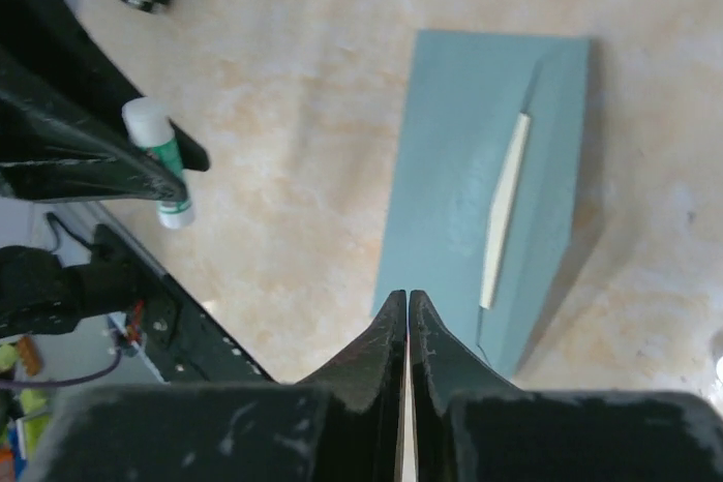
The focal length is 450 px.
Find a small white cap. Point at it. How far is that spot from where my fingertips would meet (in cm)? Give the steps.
Where the fingertips would meet: at (409, 298), depth ≈ 14.9 cm
Small white cap: at (145, 114), depth ≈ 21.3 cm
Forward = object depth - fingertip depth = 21.3 - 14.9 = 6.4 cm
Right of the fingertips ≈ -12.8 cm
Down from the fingertips ≈ -7.9 cm
Straight-line distance = sqrt(forward^2 + right^2 + down^2) = sqrt(6.4^2 + (-12.8)^2 + (-7.9)^2) = 16.3 cm
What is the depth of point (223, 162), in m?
0.446
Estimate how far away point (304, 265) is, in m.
0.398
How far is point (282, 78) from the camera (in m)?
0.392
